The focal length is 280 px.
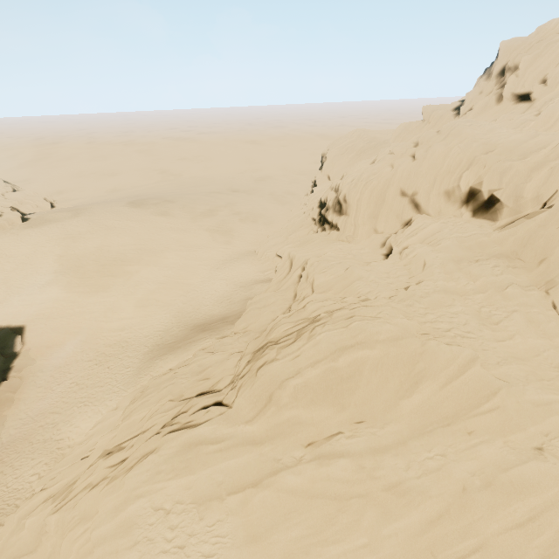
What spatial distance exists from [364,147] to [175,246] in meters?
36.7

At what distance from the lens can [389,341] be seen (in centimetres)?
1173

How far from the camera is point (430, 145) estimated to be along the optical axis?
23359 millimetres

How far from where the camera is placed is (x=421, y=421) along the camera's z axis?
11.8 meters

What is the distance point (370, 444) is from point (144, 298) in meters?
30.3

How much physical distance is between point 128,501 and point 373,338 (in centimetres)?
1165

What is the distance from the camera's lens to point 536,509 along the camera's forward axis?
9.50 m

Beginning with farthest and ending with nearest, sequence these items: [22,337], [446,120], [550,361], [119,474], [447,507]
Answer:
[446,120] > [22,337] > [550,361] > [119,474] > [447,507]

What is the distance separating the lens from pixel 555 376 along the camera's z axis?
44.4ft

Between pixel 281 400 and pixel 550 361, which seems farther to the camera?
pixel 550 361

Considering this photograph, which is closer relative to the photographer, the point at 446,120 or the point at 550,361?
the point at 550,361

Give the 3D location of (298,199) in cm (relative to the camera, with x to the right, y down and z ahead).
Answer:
(468, -1993, 6969)

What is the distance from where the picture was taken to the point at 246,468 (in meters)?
11.4

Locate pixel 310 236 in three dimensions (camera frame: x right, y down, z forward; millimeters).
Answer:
(3651, -5090, 32906)

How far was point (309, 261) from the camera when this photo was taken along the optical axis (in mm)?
22297

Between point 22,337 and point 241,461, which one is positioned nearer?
point 241,461

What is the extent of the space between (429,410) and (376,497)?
13.2ft

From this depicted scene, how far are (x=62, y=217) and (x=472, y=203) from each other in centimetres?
5450

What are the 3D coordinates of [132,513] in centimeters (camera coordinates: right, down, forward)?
(-562, 891, 1066)

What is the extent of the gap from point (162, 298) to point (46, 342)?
1161 cm

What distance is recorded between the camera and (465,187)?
68.6 feet

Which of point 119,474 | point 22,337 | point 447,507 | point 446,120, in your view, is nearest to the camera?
point 447,507

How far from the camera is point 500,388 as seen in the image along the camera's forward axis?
37.3ft
